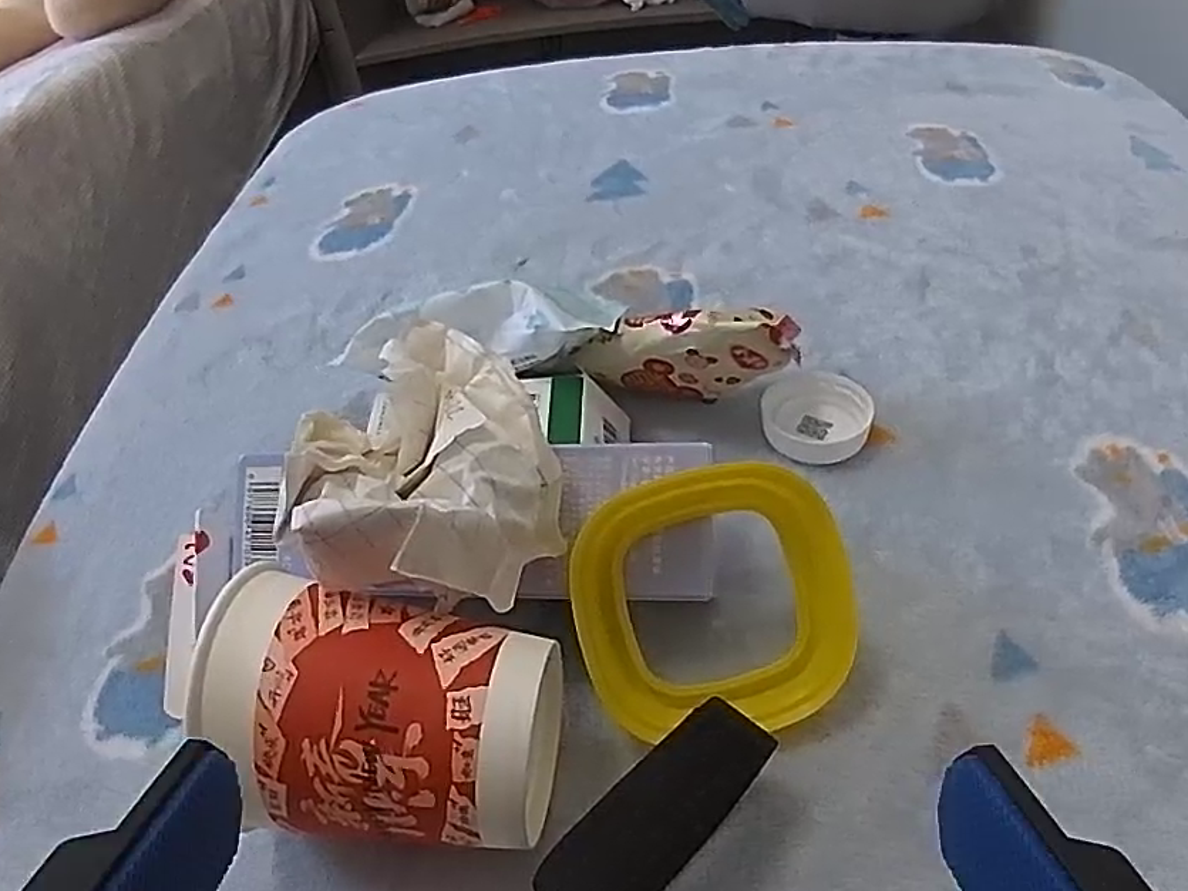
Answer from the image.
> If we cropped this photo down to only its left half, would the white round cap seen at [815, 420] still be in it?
no
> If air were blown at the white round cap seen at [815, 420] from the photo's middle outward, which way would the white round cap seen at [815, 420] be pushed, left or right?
right
